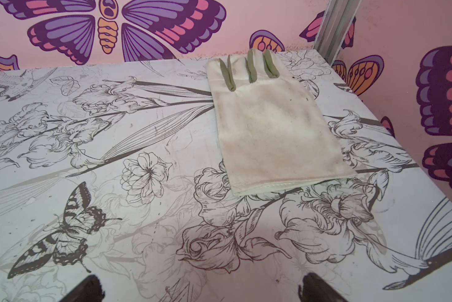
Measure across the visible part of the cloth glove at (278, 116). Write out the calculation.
Physical span ≈ 12.9 cm
Endpoints: (217, 129), (319, 109)
Span in pixels = sqrt((319 - 217)^2 + (129 - 109)^2) = 104 px
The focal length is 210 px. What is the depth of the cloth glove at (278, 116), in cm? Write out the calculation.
Depth = focal length * physical span / span in pixels = 210 * 12.9 / 104 = 26.0 cm
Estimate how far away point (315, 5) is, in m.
0.370
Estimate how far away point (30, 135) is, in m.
0.268
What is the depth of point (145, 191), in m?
0.214
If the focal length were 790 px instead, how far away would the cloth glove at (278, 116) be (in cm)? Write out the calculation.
Depth = focal length * physical span / span in pixels = 790 * 12.9 / 104 = 98.0 cm
